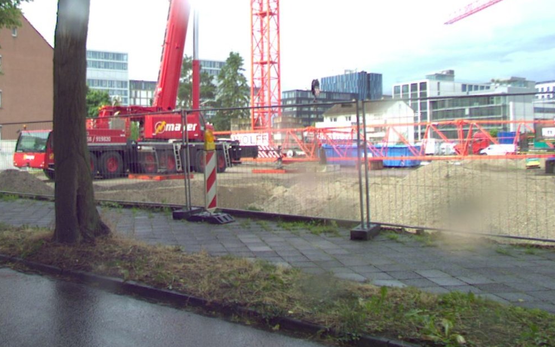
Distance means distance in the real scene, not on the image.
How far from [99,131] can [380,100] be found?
20936 mm

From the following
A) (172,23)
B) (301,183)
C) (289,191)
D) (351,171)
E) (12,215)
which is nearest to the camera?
(12,215)

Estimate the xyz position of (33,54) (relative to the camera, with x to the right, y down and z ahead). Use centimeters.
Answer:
(-2047, -964, 4362)

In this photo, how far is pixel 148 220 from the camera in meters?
10.3

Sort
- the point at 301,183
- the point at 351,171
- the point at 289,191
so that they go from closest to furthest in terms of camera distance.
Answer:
the point at 289,191 → the point at 301,183 → the point at 351,171

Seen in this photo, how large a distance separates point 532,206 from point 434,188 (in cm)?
299

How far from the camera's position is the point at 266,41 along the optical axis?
168 ft

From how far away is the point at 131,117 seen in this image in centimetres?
1098

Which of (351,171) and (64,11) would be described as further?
(351,171)

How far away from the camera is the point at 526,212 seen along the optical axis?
65.7 feet

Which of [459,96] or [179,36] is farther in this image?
[179,36]

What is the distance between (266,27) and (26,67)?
2181cm

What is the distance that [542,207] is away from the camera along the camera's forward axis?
20.2m

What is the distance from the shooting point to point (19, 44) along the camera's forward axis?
4238 cm

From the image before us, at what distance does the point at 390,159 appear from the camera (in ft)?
130

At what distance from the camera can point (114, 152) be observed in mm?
11316

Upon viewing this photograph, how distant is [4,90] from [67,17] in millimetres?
39706

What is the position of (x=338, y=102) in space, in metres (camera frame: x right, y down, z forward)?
(0.90, -1.05, 8.77)

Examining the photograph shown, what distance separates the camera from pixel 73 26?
6.78m

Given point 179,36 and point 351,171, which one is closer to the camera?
point 179,36

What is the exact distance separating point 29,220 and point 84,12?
17.3ft

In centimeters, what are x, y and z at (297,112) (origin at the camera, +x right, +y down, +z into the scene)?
(29, -94, 904)

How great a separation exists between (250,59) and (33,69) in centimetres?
1987
